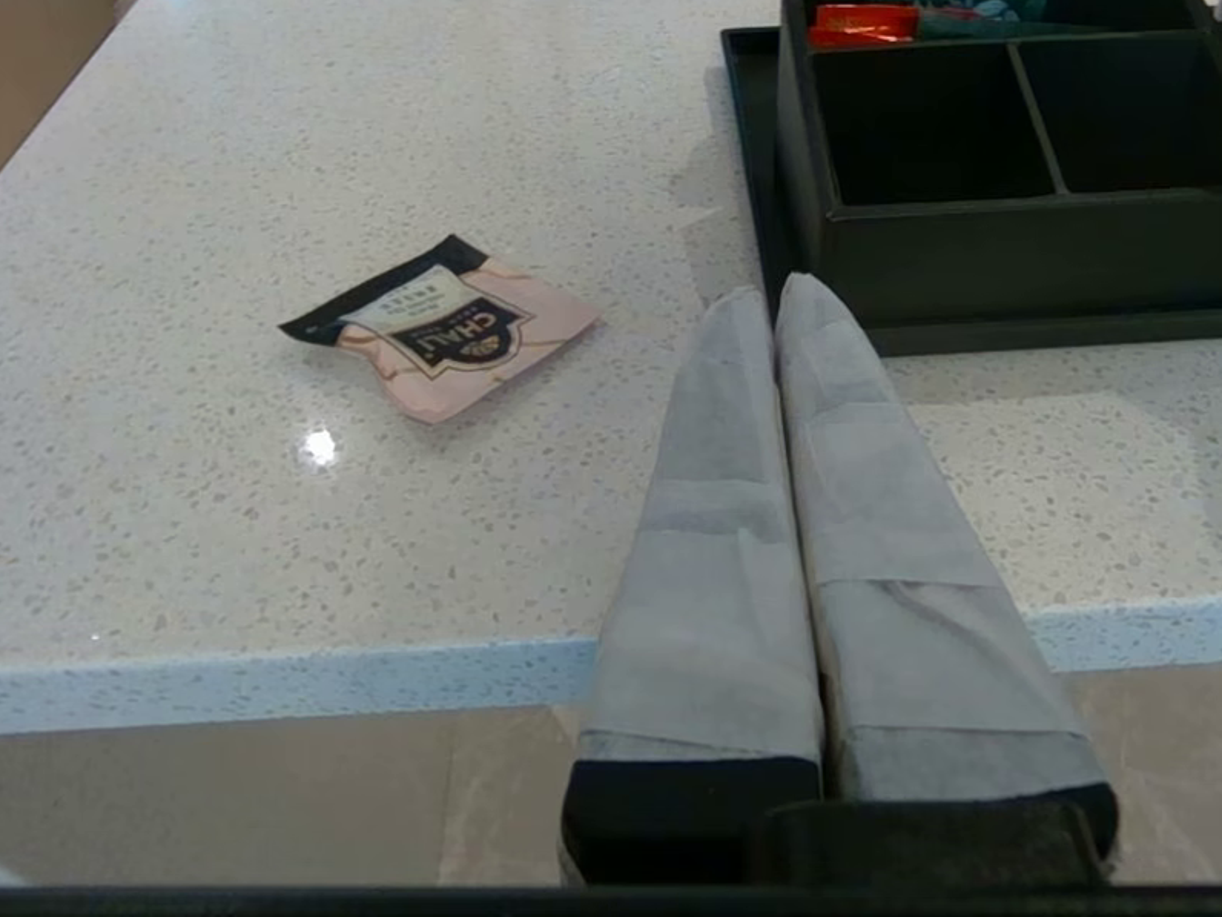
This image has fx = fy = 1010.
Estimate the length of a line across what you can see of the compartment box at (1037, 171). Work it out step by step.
True size ≈ 10.7 cm
Edge pixels: (1031, 37), (1044, 312)
Size in pixels = √((1044 − 1031)² + (312 − 37)²) = 275 px
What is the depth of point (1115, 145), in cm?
40.5
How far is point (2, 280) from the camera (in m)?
0.427
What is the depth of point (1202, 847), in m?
1.065
